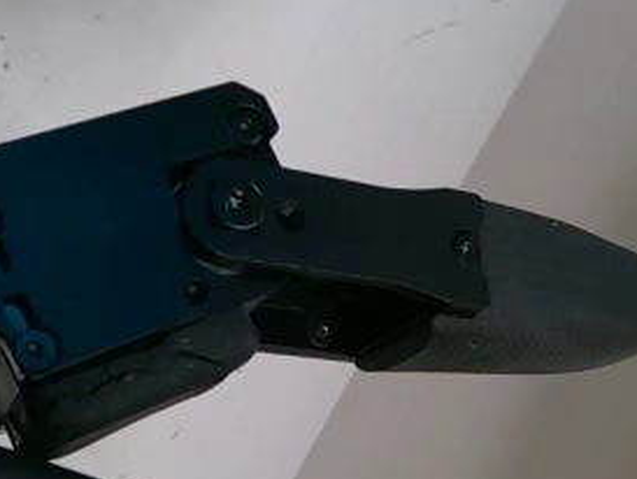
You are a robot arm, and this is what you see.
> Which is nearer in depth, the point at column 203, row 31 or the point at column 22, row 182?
The point at column 22, row 182.
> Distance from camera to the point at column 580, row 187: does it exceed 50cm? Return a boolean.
True
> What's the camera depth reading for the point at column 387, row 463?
Approx. 89.7cm.
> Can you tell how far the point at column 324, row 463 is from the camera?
Approx. 84.9cm.
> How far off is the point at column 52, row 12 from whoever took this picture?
Approx. 36.5cm.
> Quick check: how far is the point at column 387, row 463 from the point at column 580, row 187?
Approx. 42.9cm.
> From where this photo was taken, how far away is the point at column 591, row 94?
Approx. 118.4cm.
